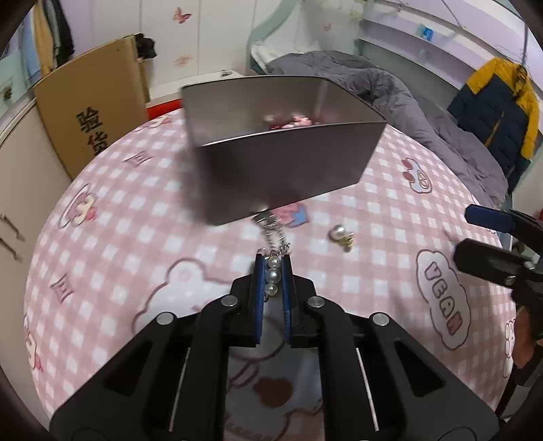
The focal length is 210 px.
### farther from camera: the grey metal box at 285,170 than pixel 169,321?
Yes

### From where the camera stands, is the pink checked tablecloth at 143,237 or pixel 348,375 closer? Answer in a sentence.
Between the pink checked tablecloth at 143,237 and pixel 348,375, the one more in the foreground is pixel 348,375.

### What's the front-to-back distance from pixel 307,169 to pixel 200,48, relative to the camera (mm)? No need to be exact. Tell me briefly.
The extra depth of pixel 200,48 over pixel 307,169 is 913 mm.

